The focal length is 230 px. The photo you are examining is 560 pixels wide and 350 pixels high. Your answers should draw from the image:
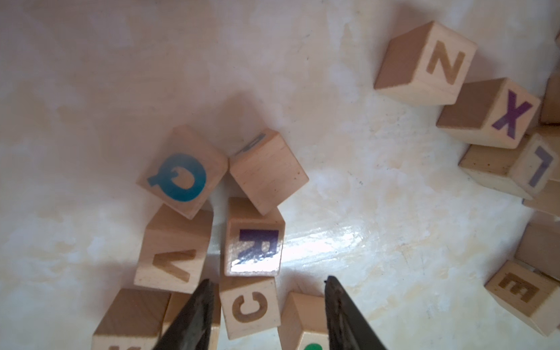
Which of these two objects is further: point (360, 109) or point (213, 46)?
point (360, 109)

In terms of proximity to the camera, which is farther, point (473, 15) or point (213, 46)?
point (473, 15)

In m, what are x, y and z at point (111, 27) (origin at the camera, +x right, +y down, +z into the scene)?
(-0.084, -0.069, 0.102)

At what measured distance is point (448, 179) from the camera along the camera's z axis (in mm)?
170

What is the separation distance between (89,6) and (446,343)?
33.2 centimetres

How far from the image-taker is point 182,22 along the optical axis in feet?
0.357

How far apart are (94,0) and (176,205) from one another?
10.1 cm

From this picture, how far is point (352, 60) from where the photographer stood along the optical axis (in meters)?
0.134

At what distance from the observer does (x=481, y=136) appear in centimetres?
14.0

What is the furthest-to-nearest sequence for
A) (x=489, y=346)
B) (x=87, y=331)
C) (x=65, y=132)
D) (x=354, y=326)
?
(x=489, y=346)
(x=87, y=331)
(x=65, y=132)
(x=354, y=326)

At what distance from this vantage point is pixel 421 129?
0.155 meters

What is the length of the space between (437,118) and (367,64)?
6.2cm

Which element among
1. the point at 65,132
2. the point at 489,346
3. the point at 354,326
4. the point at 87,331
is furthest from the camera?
the point at 489,346

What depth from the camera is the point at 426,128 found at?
0.156 m

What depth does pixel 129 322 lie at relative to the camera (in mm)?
117

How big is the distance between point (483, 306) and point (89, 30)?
1.091ft

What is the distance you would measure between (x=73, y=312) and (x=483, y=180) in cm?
27.6

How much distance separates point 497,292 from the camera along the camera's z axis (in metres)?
0.195

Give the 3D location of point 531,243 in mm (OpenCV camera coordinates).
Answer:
(197, 50, 195)

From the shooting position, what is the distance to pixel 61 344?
0.439 feet

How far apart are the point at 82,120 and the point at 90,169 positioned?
0.97 inches

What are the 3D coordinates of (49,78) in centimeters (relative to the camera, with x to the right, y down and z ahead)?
(-11.4, -4.5, 10.1)

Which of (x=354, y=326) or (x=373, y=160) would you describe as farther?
(x=373, y=160)
